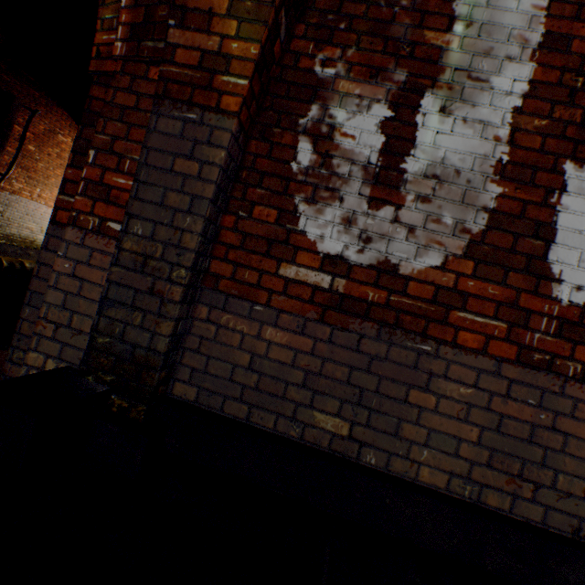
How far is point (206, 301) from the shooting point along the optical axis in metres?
1.69

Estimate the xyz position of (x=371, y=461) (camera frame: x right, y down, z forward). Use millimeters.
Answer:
(419, 894, 1551)

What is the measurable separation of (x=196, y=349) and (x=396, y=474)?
50.2 inches

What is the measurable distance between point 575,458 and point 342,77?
2.35 metres

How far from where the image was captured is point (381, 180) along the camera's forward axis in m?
1.62

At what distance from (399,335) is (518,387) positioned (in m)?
0.64

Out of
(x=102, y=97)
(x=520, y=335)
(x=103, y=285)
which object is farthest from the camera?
(x=102, y=97)

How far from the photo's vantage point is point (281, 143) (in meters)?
1.69

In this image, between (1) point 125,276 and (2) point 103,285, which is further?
(2) point 103,285

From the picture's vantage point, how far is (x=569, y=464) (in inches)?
57.1

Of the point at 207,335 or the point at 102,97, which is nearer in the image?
the point at 207,335

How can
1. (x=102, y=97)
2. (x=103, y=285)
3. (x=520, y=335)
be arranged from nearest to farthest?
1. (x=520, y=335)
2. (x=103, y=285)
3. (x=102, y=97)

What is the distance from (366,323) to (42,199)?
44.0 feet

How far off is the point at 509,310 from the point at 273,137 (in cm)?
160

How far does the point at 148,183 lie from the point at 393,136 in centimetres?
136

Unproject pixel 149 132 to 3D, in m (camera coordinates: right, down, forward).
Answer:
(-0.76, -0.86, 1.56)

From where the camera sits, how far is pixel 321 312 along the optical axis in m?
1.62

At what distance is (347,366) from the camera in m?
1.59

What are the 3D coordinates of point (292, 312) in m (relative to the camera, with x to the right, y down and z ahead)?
(0.00, 0.11, 1.64)

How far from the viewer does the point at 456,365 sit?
1531 mm

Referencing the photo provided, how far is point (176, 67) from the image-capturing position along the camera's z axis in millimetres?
1545

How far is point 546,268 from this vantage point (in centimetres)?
151

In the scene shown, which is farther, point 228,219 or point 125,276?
point 228,219
